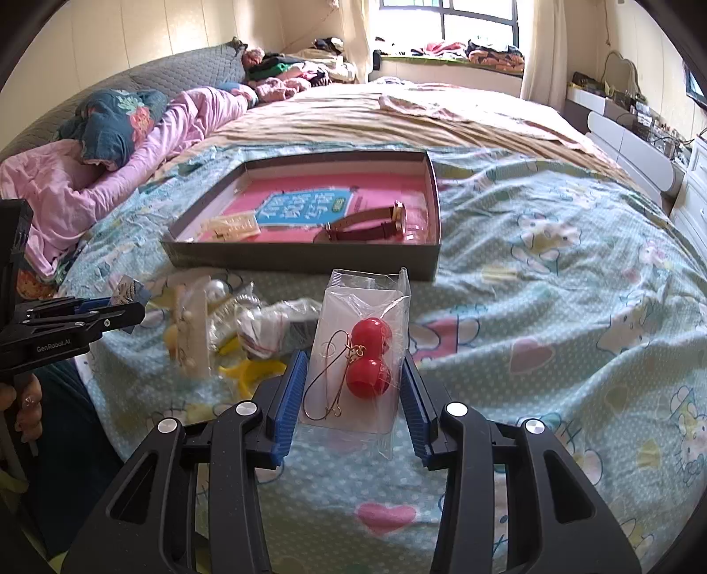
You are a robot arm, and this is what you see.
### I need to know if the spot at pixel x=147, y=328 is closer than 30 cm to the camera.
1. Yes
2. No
1.

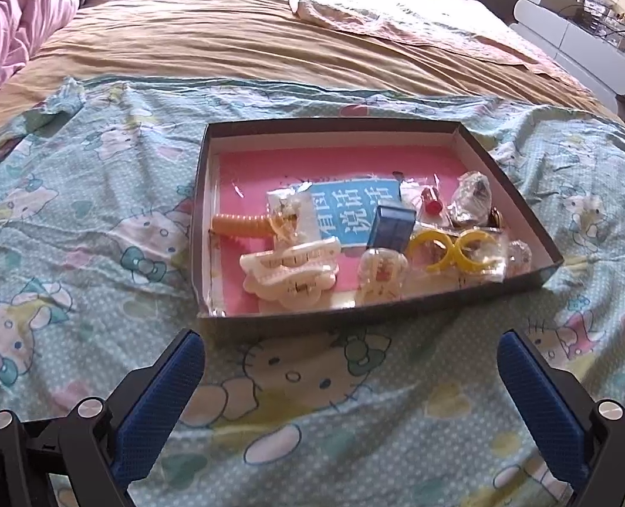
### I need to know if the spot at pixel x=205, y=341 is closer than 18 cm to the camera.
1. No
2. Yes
1.

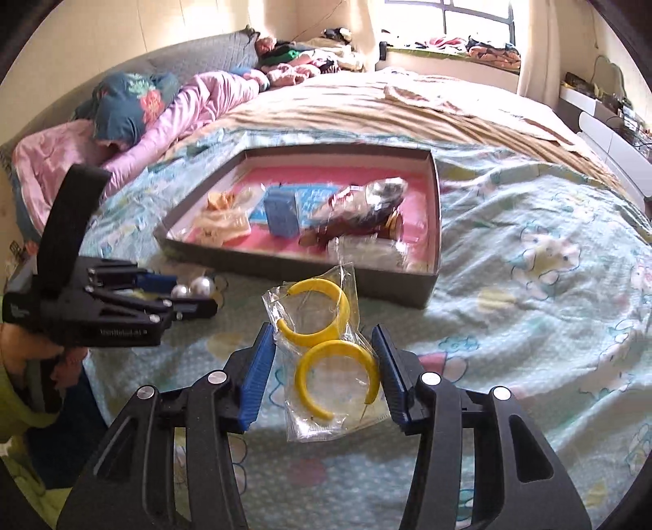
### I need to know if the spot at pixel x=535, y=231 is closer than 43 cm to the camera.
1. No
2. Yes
2.

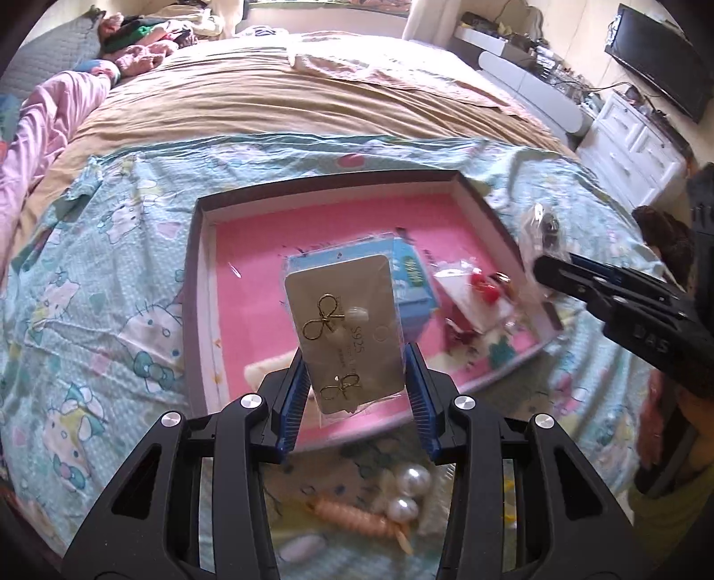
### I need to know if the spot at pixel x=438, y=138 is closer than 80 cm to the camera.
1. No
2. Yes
2.

